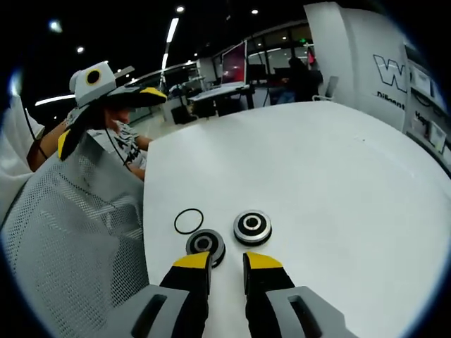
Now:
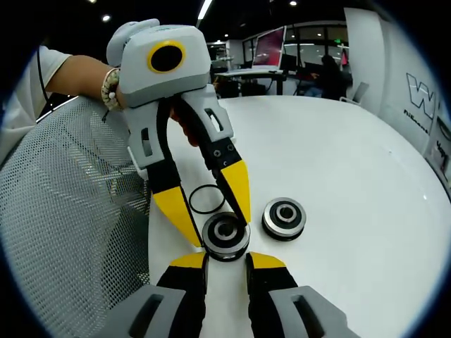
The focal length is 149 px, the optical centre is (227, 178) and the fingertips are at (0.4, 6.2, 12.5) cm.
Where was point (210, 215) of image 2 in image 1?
[191, 234]
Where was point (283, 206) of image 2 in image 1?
[249, 217]
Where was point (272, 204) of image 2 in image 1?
[240, 217]
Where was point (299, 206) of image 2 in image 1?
[264, 215]
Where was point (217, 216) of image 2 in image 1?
[196, 234]
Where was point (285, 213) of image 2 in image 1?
[251, 222]
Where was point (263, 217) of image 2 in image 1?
[234, 229]
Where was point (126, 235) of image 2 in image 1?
[126, 261]
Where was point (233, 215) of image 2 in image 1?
[208, 231]
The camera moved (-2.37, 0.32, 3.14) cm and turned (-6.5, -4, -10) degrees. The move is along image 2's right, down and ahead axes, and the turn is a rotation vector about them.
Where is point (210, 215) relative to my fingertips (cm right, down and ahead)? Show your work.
Same point in image 1: (191, 234)
Lens distortion: too large to triangulate
Depth by eye ~ 15.5 cm
Right of the camera ~ -1.8 cm
Down from the camera ~ 4.0 cm
From the fingertips = (right, down, depth) - fingertips = (-1.8, 4.0, 15.5) - (0.4, 6.2, 12.5) = (-2.2, -2.2, 3.0) cm
Would closing now pinch that exact spot? no
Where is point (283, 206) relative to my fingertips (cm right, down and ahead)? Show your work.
Same point in image 1: (249, 217)
Lens distortion: too large to triangulate
Depth by eye ~ 13.2 cm
Right of the camera ~ 5.3 cm
Down from the camera ~ 2.6 cm
From the fingertips = (right, down, depth) - fingertips = (5.3, 2.6, 13.2) - (0.4, 6.2, 12.5) = (4.9, -3.6, 0.7) cm
Would closing now pinch that exact spot? no
